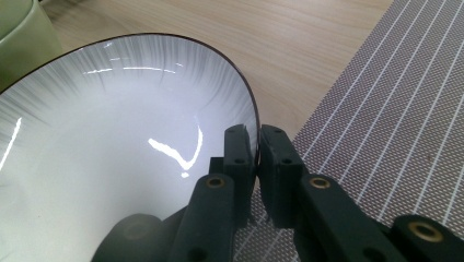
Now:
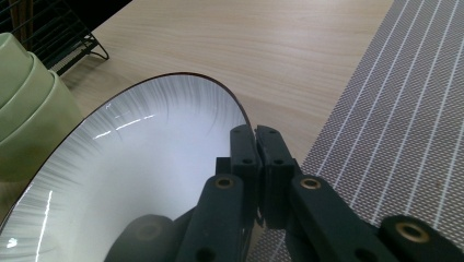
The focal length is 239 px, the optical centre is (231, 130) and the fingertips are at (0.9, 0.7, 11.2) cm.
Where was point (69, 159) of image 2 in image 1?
[38, 94]
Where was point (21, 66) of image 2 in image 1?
out of view
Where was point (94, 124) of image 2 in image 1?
[75, 62]
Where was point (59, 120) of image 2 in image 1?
[36, 48]
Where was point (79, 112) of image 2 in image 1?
[59, 46]
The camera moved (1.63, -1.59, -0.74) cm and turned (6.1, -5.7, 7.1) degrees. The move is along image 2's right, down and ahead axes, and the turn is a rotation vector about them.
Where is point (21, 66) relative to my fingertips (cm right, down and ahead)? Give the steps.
Match in image 1: out of view, so can't triangulate
Depth by eye ≈ 19.7 cm
Right of the camera ≈ -17.5 cm
Down from the camera ≈ -5.4 cm
From the fingertips = (right, down, depth) - fingertips = (-17.5, -5.4, 19.7) - (0.9, 0.7, 11.2) = (-18.4, -6.1, 8.5) cm
Would closing now pinch that exact spot? no
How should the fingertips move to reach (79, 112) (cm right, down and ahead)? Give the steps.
Match in image 1: (59, 46)
Lens distortion: small, but the point shifts too little to triangulate reliably
Depth by eye ≈ 25.8 cm
Right of the camera ≈ -16.6 cm
Down from the camera ≈ -1.9 cm
From the fingertips = (right, down, depth) - fingertips = (-16.6, -1.9, 25.8) - (0.9, 0.7, 11.2) = (-17.5, -2.6, 14.6) cm
Would closing now pinch that exact spot? no
